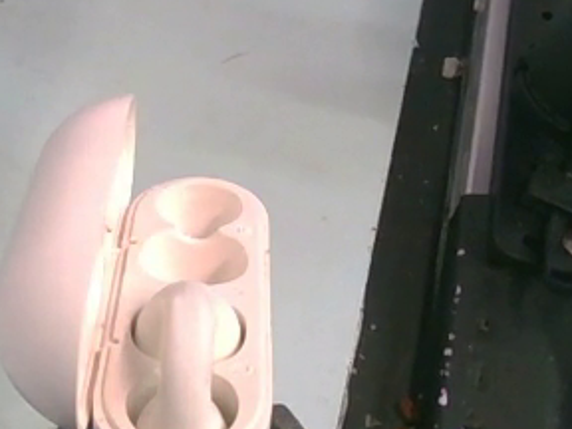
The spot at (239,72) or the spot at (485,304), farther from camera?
The spot at (239,72).
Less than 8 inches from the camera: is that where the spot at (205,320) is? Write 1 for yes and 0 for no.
1
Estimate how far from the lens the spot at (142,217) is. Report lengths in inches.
5.5 inches.
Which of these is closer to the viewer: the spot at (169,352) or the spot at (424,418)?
The spot at (169,352).
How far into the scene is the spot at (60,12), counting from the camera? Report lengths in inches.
15.6 inches.
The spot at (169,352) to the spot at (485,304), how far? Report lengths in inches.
9.7 inches.
